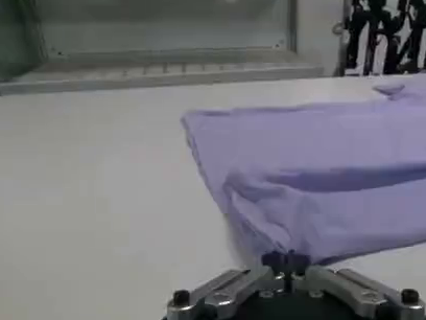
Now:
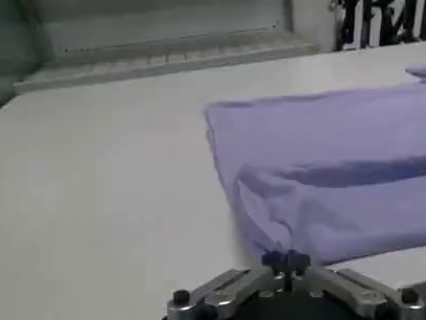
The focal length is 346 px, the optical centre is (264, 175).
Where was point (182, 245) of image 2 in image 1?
[145, 305]
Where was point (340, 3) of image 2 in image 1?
[347, 28]
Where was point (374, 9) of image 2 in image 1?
[379, 37]
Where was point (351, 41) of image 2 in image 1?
[354, 66]
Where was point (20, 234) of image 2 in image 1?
out of view
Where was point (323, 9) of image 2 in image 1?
[328, 33]
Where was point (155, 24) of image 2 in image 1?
[155, 34]
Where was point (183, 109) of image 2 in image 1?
[171, 126]
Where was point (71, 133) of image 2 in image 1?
[41, 145]
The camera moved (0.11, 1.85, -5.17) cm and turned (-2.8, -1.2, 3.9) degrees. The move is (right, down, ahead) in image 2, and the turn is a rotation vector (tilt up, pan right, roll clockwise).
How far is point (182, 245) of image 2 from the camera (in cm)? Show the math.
In image 1: (145, 305)
Lens distortion: small
Corrected for the turn = (145, 305) rotated by (2.8, 1.2, -3.9) degrees = (163, 293)
Parallax in y = 293 - 245 = 48 px
Pixels from centre = 293 - 175 = 118 px
Depth = (focal length * move down - pixels from centre * move ahead) / parallax = (346 * 1.85 - 118 * (-5.17)) / 48 = (640.1 - (-610.06)) / 48 = 1250.16 / 48 = 26.0 cm
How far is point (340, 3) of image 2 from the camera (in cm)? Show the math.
In image 1: (347, 28)
Lens distortion: small
Corrected for the turn = (347, 28) rotated by (2.8, 1.2, -3.9) degrees = (346, 1)
Parallax in x = 346 - 340 = 6 px, too small to triangulate
Depth by eye ~ 134.5 cm
